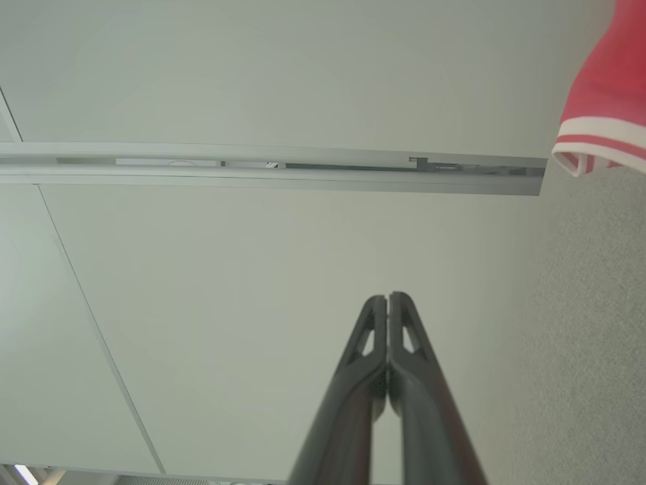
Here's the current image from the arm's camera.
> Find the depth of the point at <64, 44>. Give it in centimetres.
The point at <64, 44> sits about 59 centimetres away.
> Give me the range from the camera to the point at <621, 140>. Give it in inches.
Around 5 inches.
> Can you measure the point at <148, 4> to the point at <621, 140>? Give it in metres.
About 0.60 metres apart.
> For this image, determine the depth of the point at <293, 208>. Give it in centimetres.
The depth is 64 centimetres.
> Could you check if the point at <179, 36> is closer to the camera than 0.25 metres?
No
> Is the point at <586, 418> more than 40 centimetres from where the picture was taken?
No
